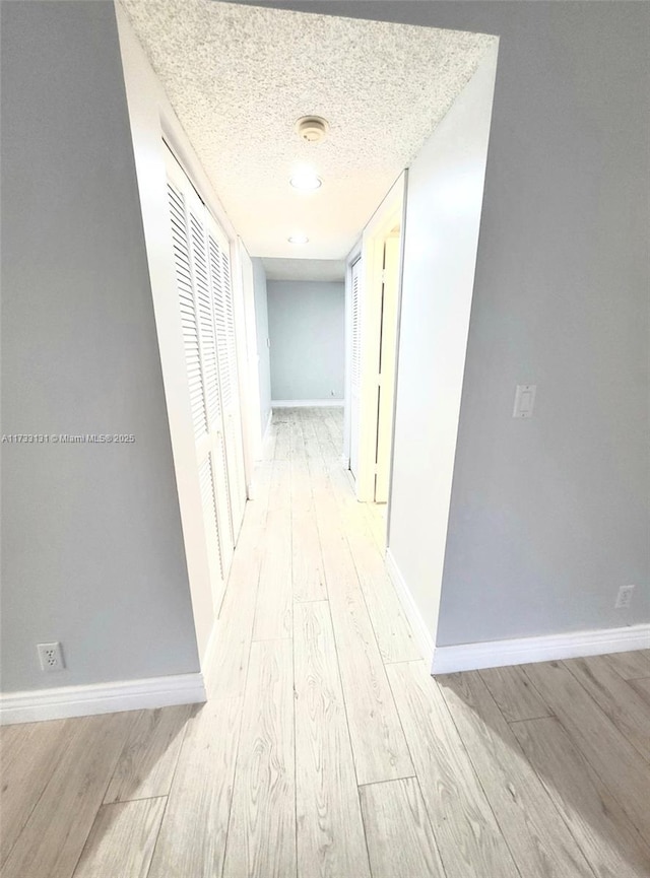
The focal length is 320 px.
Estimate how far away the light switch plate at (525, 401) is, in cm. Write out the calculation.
Endpoints: (525, 384), (521, 418)
Real size ~ 11.7 cm
Apparent size = sqrt((525 - 521)**2 + (418 - 384)**2) = 34 px
Distance = focal length * real size / apparent size = 320 * 11.7 / 34 = 110.1 cm
